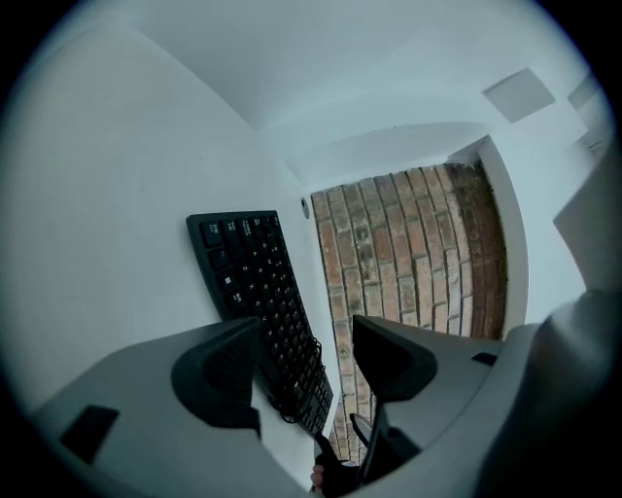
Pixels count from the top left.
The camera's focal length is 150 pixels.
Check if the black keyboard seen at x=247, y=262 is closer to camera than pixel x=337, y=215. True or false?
True
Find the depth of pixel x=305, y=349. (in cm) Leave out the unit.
23.3
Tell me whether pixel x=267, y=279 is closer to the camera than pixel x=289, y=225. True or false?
True
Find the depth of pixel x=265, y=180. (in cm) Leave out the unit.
28.7
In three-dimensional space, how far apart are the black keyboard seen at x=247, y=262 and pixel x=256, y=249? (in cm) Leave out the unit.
2.3
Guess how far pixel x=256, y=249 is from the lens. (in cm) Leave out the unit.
17.9
